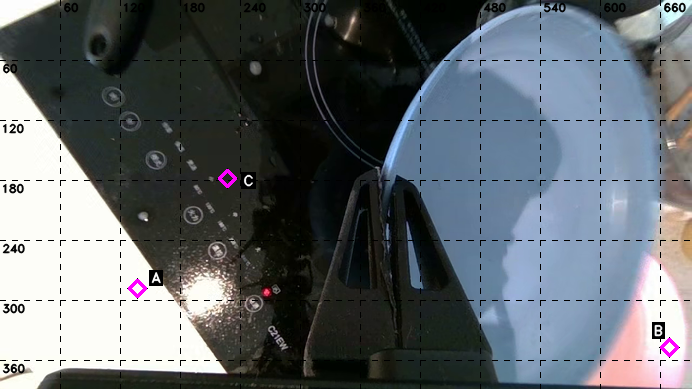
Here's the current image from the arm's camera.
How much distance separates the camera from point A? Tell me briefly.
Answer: The distance from the camera to point A is 240 millimeters.
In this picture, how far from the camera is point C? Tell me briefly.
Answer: Point C is at a depth of 251 millimeters.
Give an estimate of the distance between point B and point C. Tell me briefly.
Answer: The real-world distance between point B and point C is approximately 410 millimeters.
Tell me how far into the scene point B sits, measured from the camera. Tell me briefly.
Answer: Point B has a depth from the camera of 318 millimeters.
